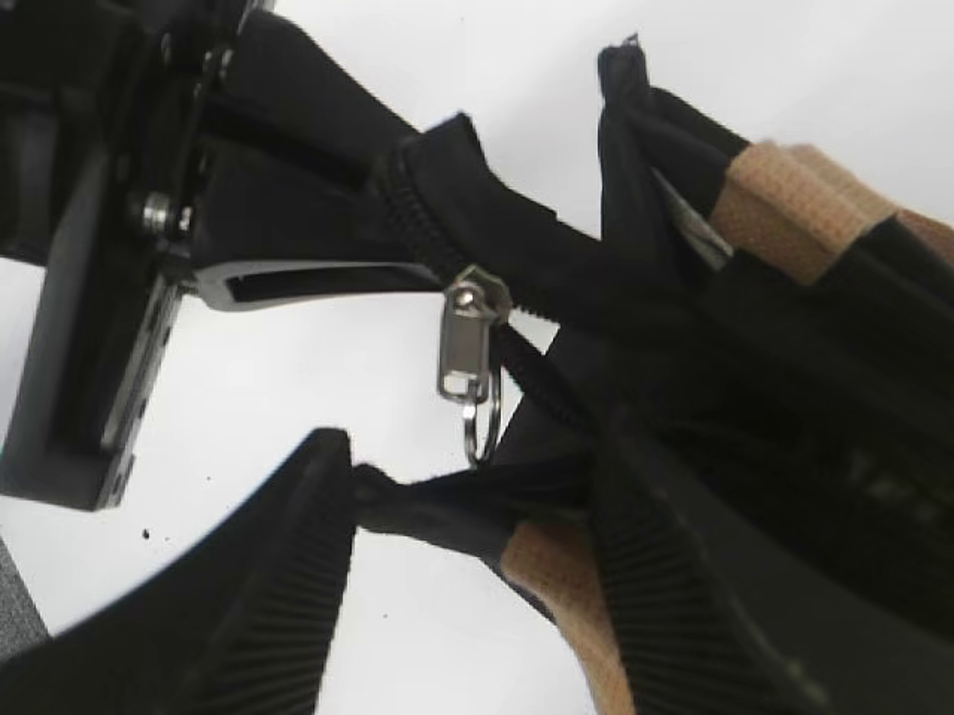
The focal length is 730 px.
Does the TCP fall short of the zipper at [428, 242] after 2 inches along its heading?
A. Yes
B. No
B
